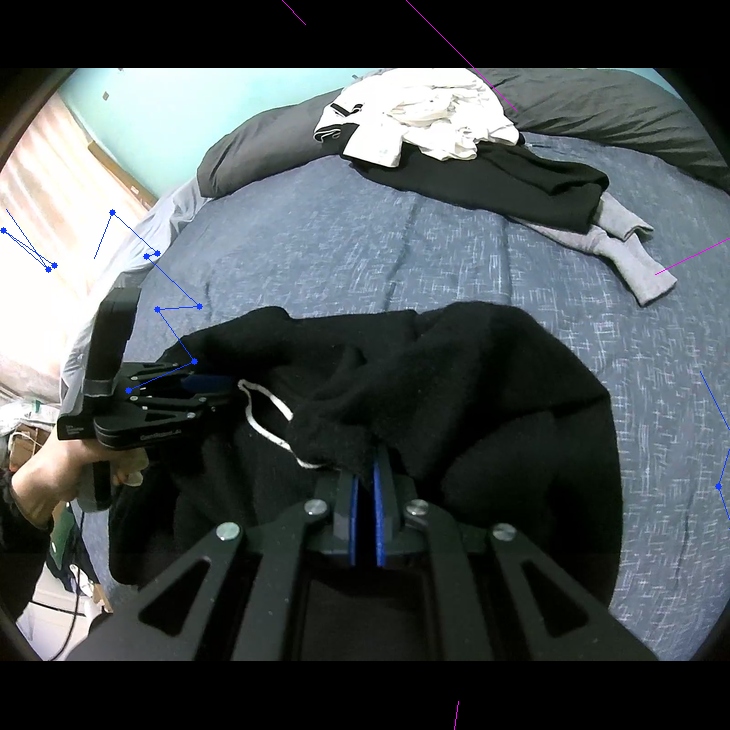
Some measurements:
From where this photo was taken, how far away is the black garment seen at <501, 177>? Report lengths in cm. Around 26.3 centimeters.
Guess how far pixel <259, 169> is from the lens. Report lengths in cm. Around 63.5 centimeters.
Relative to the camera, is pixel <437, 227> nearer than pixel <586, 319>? No.
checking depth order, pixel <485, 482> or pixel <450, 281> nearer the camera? Pixel <485, 482>.
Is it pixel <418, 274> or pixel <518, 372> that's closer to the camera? Pixel <518, 372>.
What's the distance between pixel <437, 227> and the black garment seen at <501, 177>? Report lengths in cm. Around 13.5 centimeters.
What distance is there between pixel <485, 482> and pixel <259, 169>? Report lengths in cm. Around 94.7 centimeters.
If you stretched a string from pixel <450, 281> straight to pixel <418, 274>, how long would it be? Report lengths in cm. Around 3.4 centimeters.
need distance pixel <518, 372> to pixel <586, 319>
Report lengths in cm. Around 11.2 centimeters.
